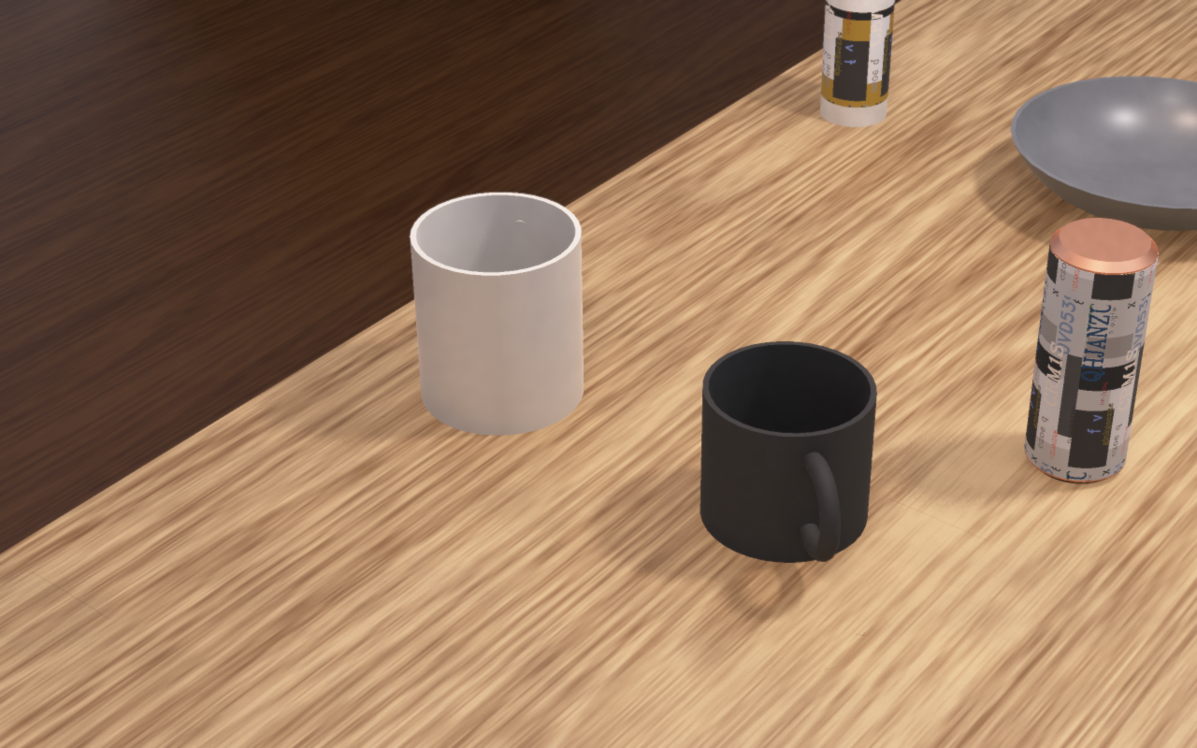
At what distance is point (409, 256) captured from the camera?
9.648ft

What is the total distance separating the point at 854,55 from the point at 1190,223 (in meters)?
0.269

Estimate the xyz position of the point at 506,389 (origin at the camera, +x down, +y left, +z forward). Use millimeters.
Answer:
(8, 50, 1101)

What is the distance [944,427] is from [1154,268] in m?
0.159

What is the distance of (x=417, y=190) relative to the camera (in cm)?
311.2

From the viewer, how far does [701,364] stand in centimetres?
117.5

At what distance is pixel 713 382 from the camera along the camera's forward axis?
103.2cm

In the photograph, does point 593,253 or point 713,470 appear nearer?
point 713,470

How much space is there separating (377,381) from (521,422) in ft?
0.328

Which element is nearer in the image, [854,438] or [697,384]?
[854,438]

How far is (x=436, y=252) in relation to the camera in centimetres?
113.6

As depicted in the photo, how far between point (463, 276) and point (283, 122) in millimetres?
2316

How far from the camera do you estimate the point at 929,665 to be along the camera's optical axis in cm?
95.5

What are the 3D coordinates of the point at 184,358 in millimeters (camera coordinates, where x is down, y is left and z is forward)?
(-20, 549, 2718)

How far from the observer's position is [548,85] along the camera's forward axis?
342.1cm

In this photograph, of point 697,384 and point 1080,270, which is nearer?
point 1080,270

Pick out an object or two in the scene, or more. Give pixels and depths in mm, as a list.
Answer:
- can [1089,349]: 1025 mm

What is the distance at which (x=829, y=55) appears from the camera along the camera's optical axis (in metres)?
1.413
